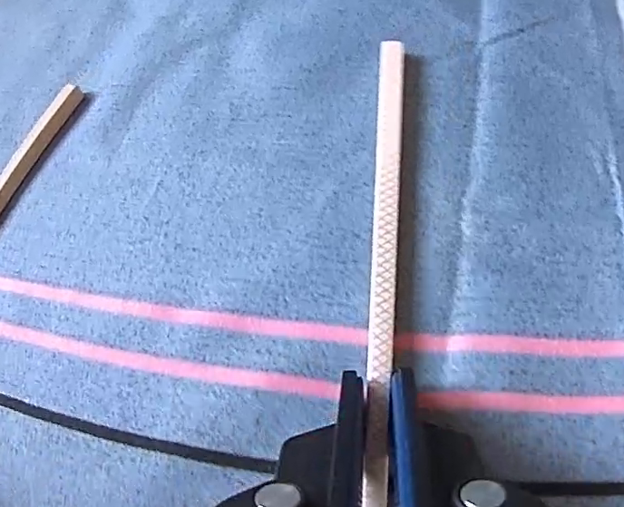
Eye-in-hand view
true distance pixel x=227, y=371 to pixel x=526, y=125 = 4 in
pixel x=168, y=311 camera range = 6 in
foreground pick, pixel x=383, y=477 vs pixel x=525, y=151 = pixel x=383, y=477
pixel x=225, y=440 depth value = 5 in
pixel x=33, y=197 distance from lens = 7 in
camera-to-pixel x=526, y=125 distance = 6 in
